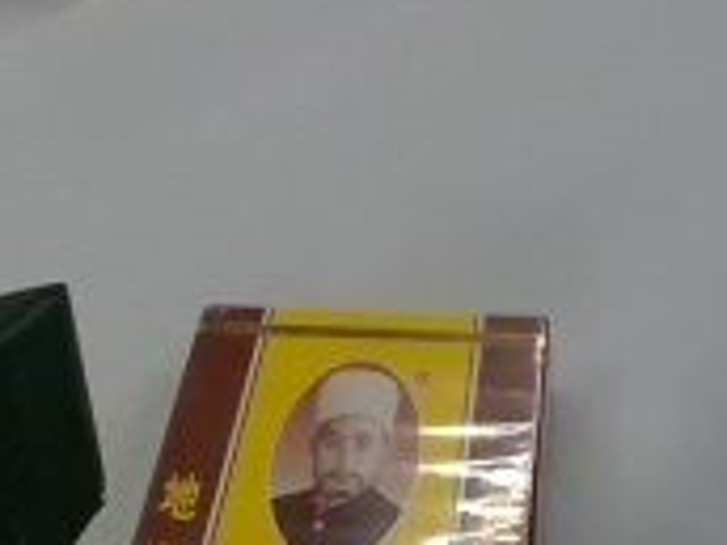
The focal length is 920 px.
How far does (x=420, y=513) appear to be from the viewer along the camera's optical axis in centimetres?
12.9

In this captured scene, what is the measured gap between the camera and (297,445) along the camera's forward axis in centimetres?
14.0

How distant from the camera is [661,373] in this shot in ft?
0.53

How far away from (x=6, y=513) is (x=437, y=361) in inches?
3.01

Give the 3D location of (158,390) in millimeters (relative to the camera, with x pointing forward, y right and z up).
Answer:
(181, -38, -23)

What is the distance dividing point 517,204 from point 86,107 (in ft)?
0.36

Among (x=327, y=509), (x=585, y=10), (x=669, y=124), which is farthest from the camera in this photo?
(x=585, y=10)

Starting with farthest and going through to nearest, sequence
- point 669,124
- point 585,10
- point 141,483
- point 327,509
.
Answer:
point 585,10, point 669,124, point 141,483, point 327,509

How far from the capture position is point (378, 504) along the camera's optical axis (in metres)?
0.13

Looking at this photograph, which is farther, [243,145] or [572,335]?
[243,145]

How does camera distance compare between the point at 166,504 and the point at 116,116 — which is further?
the point at 116,116

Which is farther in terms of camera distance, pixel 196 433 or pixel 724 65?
pixel 724 65

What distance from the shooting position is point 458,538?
0.13 metres

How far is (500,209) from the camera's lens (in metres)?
0.19

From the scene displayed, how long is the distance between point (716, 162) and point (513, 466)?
0.315ft

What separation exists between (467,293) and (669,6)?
9.8cm

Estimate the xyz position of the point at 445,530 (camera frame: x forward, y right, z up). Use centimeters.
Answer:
(12.7, 1.2, -3.6)

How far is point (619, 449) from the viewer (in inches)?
6.10

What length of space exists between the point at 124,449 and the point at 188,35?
11.8 centimetres

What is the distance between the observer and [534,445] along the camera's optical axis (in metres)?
0.13

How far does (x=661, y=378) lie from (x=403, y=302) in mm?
52

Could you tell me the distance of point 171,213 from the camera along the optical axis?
209mm

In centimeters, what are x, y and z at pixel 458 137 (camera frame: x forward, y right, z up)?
(20.8, 2.2, 3.0)
